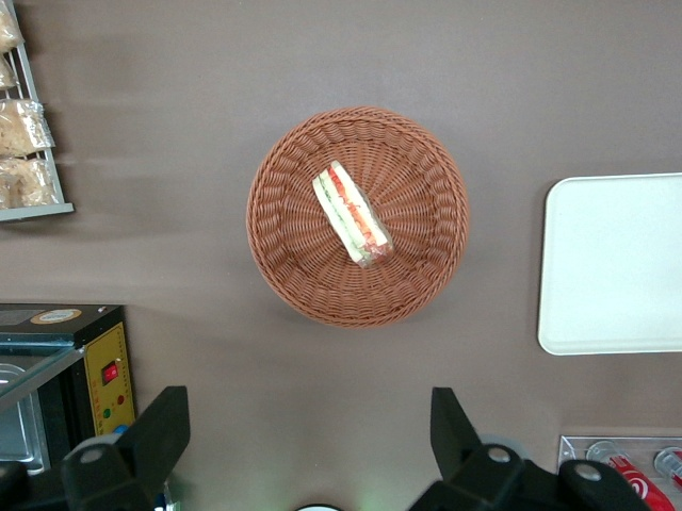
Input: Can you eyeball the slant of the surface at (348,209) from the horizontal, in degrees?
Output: 32°
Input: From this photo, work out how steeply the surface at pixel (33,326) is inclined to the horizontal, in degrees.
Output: 89°
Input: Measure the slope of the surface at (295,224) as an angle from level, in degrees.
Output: 4°
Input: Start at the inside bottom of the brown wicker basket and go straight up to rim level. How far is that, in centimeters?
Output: 4.6 cm
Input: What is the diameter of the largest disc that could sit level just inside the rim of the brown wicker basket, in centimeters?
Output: 26.9 cm
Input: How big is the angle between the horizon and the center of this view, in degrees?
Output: 78°
